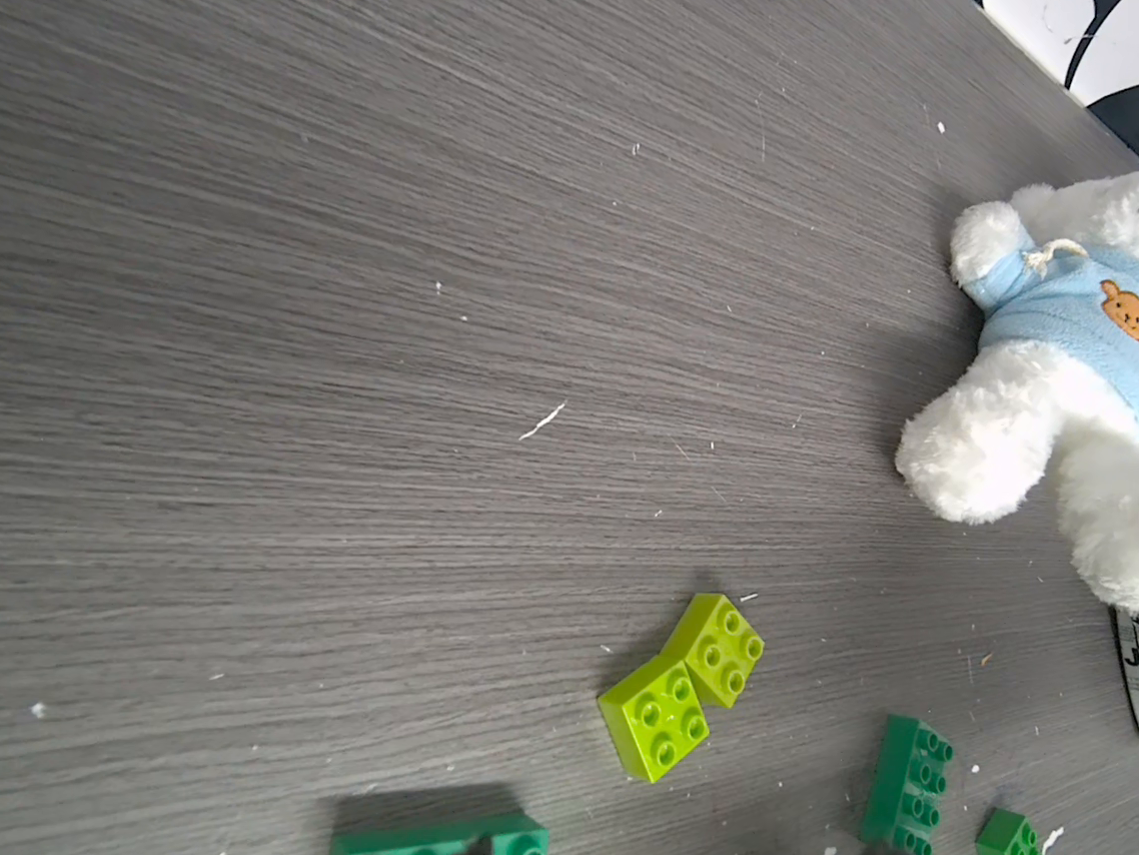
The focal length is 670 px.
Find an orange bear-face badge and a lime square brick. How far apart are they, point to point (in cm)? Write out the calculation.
Orange bear-face badge: at (1124, 307), depth: about 39.1 cm
Lime square brick: at (651, 708), depth: about 25.2 cm
Difference in the image plane: about 32.6 cm
Depth difference = 39.1 - 25.2 = 13.9 cm
Total distance = sqrt(difference in the image plane^2 + depth difference^2) = sqrt(32.6^2 + 13.9^2) = 35.4 cm
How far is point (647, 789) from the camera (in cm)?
27.1
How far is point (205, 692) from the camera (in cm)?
18.7
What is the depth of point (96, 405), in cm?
17.7
